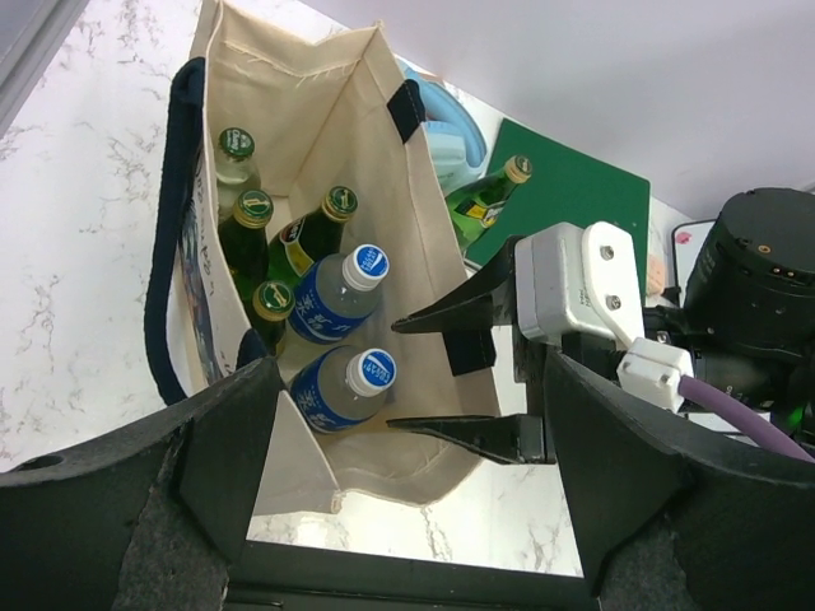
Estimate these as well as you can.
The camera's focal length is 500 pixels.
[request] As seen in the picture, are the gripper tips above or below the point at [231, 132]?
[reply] below
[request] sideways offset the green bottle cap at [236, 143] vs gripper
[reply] left 13.9 cm
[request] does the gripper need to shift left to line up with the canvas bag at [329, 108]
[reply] yep
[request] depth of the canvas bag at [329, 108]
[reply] 44.4 cm
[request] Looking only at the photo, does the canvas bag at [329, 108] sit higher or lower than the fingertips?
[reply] higher
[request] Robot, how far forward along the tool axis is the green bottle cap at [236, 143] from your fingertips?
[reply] 27.1 cm
